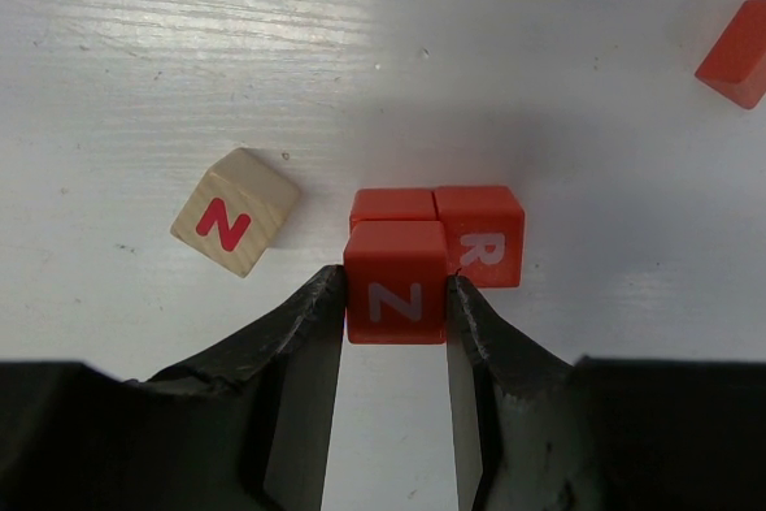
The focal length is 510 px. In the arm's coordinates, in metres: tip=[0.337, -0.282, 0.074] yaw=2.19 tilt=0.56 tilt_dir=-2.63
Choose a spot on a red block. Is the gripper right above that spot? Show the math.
Red block: at (760, 42)
Going straight down, the gripper lands at: (394, 282)
Error right in the image: about 0.119 m
Error up in the image: about 0.069 m
Image right, in the arm's axes = (cos(yaw), sin(yaw)) = (cos(2.19), sin(2.19)) = (-0.580, 0.814)
Image up, in the arm's axes = (-sin(yaw), cos(yaw)) = (-0.814, -0.580)
Move = error right * image right + error up * image up = 0.119 * (-0.580, 0.814) + 0.069 * (-0.814, -0.580) = (-0.125, 0.057) m
New position = tip + move = (0.337, -0.282) + (-0.125, 0.057) = (0.212, -0.225) m
Distance to move = sqrt((-0.125)^2 + 0.057^2) = 0.137 m
Lined up (within 0.02 m)? 0.137 >= 0.02, so no
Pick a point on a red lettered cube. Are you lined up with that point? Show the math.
Red lettered cube: at (394, 259)
Going straight down, the gripper lands at: (394, 282)
Error right in the image: about 0.000 m
Error up in the image: about 0.010 m
Image right, in the arm's axes = (cos(yaw), sin(yaw)) = (cos(2.19), sin(2.19)) = (-0.580, 0.814)
Image up, in the arm's axes = (-sin(yaw), cos(yaw)) = (-0.814, -0.580)
Move = error right * image right + error up * image up = 0.000 * (-0.580, 0.814) + 0.010 * (-0.814, -0.580) = (-0.008, -0.006) m
New position = tip + move = (0.337, -0.282) + (-0.008, -0.006) = (0.329, -0.288) m
Distance to move = sqrt((-0.008)^2 + (-0.006)^2) = 0.010 m
Lined up (within 0.02 m)? 0.010 < 0.02, so yes
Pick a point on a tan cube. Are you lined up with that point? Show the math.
Tan cube: at (231, 217)
Going straight down, the gripper lands at: (394, 282)
Error right in the image: about -0.053 m
Error up in the image: about 0.011 m
Image right, in the arm's axes = (cos(yaw), sin(yaw)) = (cos(2.19), sin(2.19)) = (-0.580, 0.814)
Image up, in the arm's axes = (-sin(yaw), cos(yaw)) = (-0.814, -0.580)
Move = error right * image right + error up * image up = -0.053 * (-0.580, 0.814) + 0.011 * (-0.814, -0.580) = (0.022, -0.050) m
New position = tip + move = (0.337, -0.282) + (0.022, -0.050) = (0.359, -0.332) m
Distance to move = sqrt(0.022^2 + (-0.050)^2) = 0.055 m
Lined up (within 0.02 m)? 0.055 >= 0.02, so no
